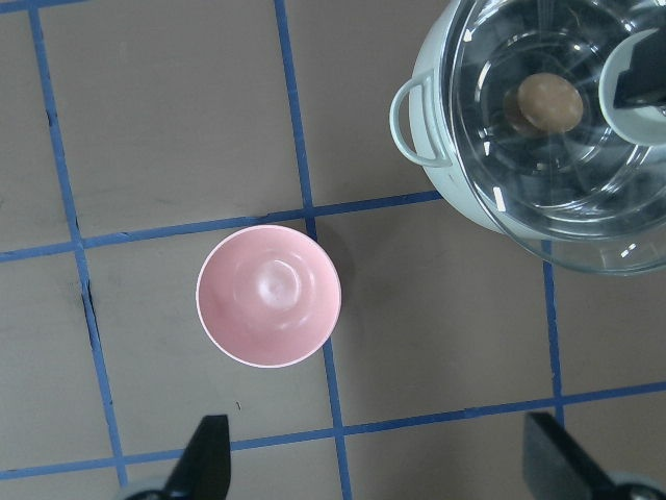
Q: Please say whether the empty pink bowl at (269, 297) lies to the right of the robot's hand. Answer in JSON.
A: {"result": false}
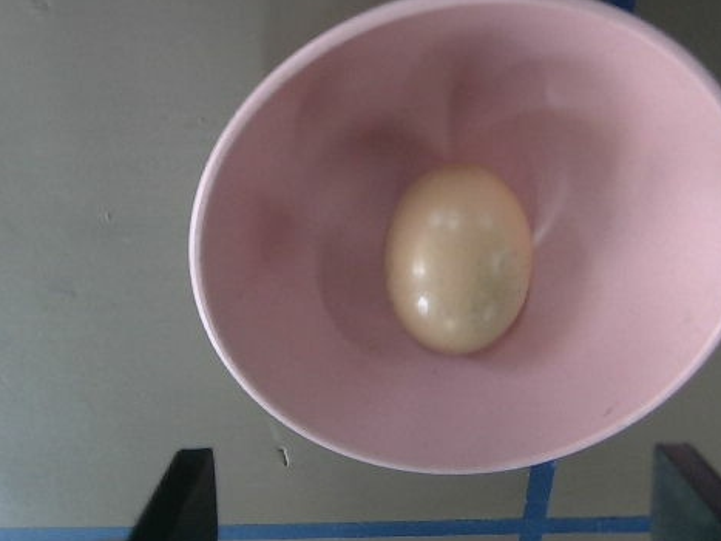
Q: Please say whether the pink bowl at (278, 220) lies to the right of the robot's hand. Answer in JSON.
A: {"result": false}
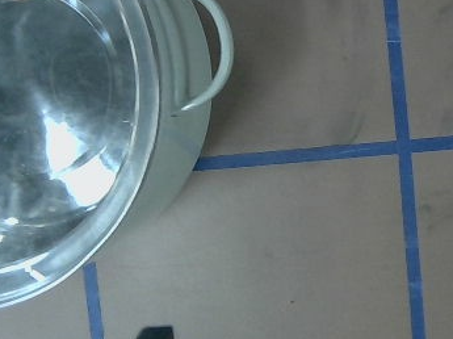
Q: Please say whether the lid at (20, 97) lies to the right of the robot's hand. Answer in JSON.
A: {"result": false}
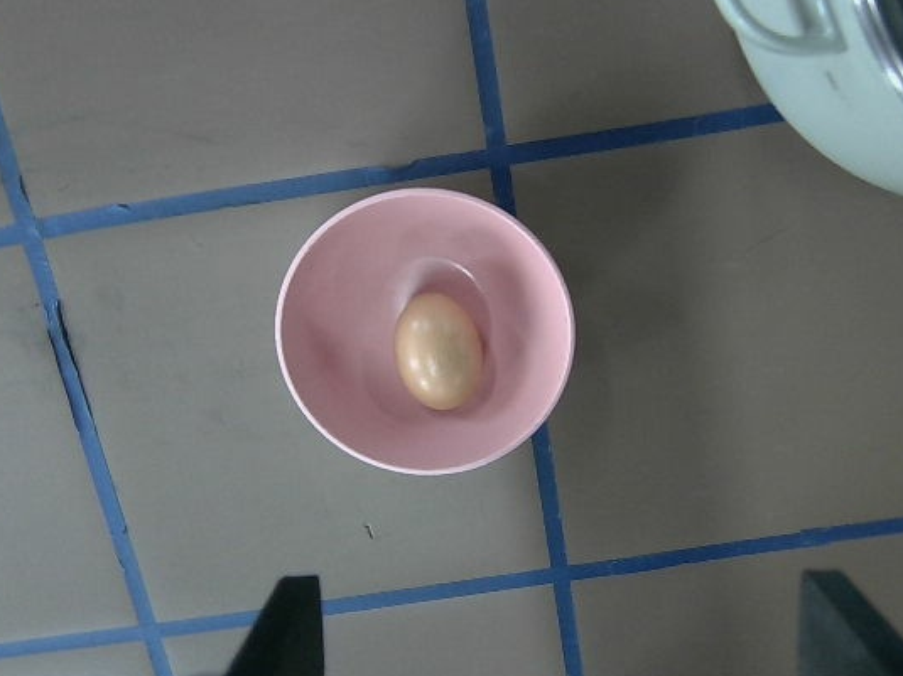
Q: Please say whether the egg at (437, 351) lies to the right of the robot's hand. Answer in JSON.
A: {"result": false}
